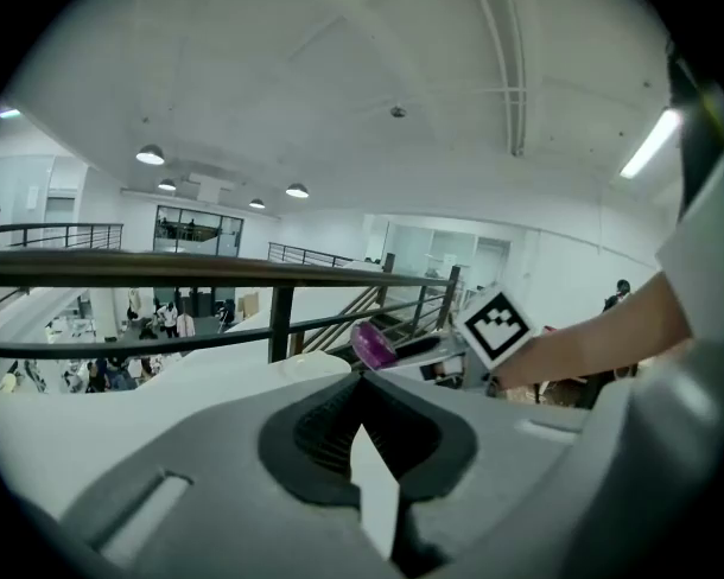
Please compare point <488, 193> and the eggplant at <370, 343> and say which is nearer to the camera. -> The eggplant at <370, 343>
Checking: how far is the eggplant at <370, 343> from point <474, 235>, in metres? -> 5.75 metres
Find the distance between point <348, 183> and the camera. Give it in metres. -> 4.30 metres
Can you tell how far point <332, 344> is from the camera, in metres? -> 3.46 metres
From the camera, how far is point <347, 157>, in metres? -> 3.78 metres
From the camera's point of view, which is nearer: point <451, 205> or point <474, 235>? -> Point <451, 205>
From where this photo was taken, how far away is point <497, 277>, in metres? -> 4.58 metres
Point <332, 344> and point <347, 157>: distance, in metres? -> 4.36 metres
